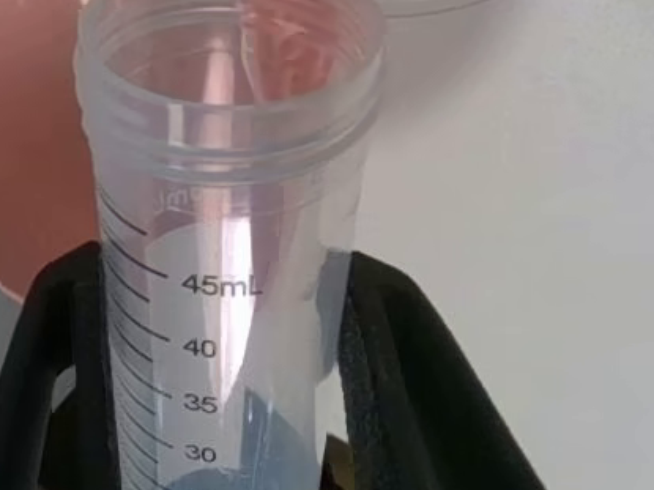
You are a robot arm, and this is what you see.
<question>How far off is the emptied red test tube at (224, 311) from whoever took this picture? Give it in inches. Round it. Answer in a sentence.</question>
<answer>The distance between the lens and the emptied red test tube at (224, 311) is 4 inches.</answer>
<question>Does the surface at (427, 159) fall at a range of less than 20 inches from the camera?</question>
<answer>yes</answer>
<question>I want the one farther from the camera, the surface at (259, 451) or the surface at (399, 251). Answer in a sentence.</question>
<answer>Of the surface at (259, 451) and the surface at (399, 251), the one sitting further away is the surface at (399, 251).</answer>
